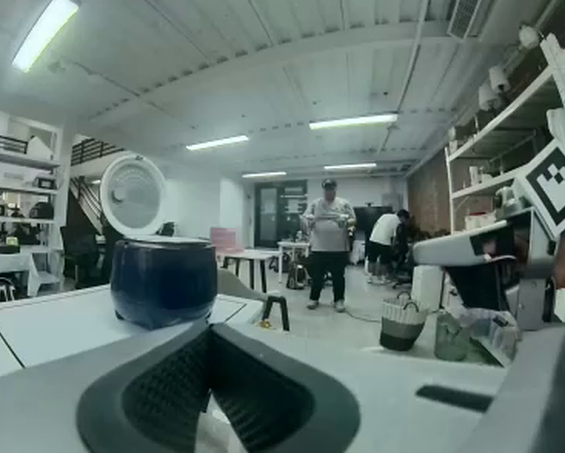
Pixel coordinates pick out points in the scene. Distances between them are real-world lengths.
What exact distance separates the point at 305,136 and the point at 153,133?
3214 millimetres

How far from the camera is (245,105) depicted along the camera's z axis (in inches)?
133.91

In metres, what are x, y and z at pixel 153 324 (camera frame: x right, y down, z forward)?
(-0.281, 0.233, 0.452)

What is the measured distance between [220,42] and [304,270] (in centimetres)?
367.2

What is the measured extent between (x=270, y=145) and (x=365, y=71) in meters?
2.96

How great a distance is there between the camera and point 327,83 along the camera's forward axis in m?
2.95

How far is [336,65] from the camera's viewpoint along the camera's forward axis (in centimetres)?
255.3

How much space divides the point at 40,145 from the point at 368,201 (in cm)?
1074.9

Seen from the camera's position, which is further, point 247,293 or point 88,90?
point 88,90

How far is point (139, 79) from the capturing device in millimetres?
2279

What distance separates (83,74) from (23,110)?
54.48 inches

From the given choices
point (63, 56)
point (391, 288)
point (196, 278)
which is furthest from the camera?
point (391, 288)

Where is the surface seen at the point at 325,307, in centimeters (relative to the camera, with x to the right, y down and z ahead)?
(62.3, 110.9, 325.9)

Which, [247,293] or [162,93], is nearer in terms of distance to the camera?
[247,293]

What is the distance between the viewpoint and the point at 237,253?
2.66 metres

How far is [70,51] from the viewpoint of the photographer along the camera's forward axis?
139.3 cm

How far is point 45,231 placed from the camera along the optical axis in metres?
2.49

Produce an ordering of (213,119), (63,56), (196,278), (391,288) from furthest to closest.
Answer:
(391,288)
(213,119)
(63,56)
(196,278)

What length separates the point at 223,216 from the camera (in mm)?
5316

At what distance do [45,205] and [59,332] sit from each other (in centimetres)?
337.4

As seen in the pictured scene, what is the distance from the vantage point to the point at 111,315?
1.669 ft

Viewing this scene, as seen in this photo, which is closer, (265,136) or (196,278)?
(196,278)

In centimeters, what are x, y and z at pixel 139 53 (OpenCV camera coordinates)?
(-144.4, -195.3, 181.8)
